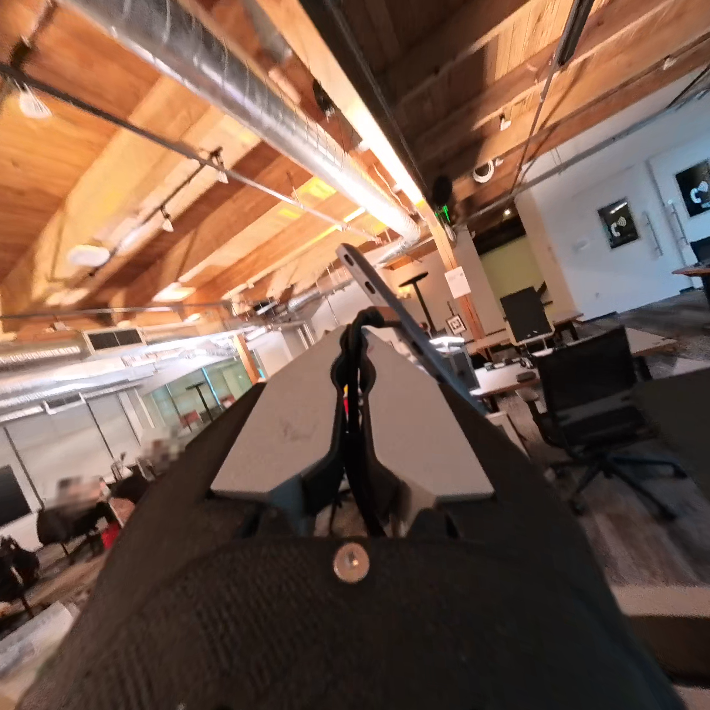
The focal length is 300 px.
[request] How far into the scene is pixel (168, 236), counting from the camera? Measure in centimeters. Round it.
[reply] 350 centimeters
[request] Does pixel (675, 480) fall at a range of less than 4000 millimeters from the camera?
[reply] yes
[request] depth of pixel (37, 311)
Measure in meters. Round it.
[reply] 3.18 meters
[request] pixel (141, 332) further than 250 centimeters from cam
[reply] yes
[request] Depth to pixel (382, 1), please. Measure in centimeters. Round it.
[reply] 197 centimeters
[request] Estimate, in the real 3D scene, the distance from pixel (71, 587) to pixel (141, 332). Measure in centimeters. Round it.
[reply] 328 centimeters
